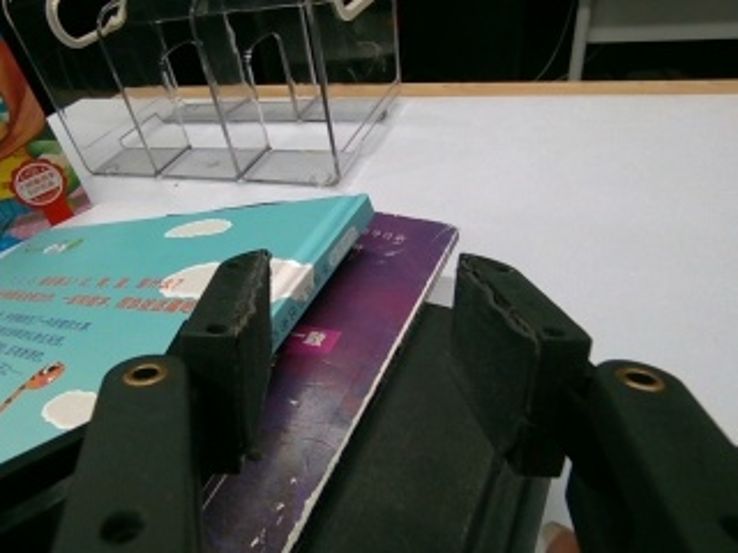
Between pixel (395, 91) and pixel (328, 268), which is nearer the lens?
pixel (328, 268)

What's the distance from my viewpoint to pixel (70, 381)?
about 0.155 m

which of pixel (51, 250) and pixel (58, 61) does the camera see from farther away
pixel (58, 61)

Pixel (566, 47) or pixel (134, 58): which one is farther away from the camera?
pixel (566, 47)

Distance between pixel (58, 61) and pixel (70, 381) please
about 0.324 m

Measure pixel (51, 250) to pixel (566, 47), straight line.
about 1.811 m

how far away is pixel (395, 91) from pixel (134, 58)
about 0.205 m

